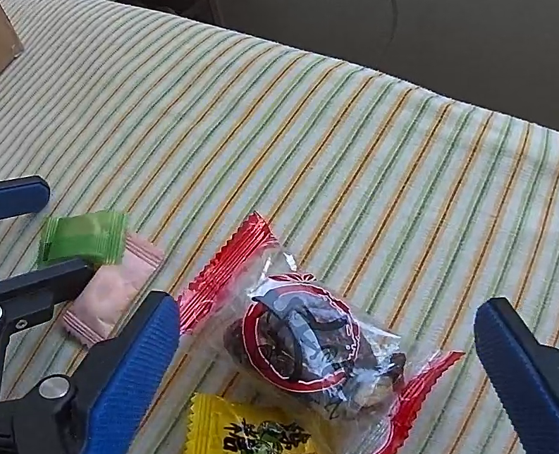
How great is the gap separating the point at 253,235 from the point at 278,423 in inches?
2.46

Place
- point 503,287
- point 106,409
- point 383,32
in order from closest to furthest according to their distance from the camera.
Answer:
point 106,409 → point 503,287 → point 383,32

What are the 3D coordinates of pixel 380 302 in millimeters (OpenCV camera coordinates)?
(34, 26, 145)

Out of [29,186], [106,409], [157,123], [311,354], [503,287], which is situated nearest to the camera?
[106,409]

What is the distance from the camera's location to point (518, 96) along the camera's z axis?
499 millimetres

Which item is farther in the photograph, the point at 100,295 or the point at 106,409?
the point at 100,295

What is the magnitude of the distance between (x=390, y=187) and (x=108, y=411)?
128 mm

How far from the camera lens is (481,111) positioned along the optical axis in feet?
0.570

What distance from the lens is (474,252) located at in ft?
0.479

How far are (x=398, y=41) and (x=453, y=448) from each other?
54.6 cm

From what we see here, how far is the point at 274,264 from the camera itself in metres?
0.142

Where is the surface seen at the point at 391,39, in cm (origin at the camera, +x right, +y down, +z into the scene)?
(15.3, -25.8, 54.8)

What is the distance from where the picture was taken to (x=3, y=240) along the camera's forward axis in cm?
18.1

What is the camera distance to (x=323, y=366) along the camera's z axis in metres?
0.112

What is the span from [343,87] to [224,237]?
0.087 meters

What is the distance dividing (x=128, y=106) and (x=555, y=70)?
1.623 ft

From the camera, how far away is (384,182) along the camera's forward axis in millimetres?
164

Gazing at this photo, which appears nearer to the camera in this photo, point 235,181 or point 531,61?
point 235,181

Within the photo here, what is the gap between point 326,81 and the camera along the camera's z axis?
7.54 inches

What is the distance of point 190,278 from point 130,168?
0.063m

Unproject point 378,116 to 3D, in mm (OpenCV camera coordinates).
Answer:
(42, -47, 179)

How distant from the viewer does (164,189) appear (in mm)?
179
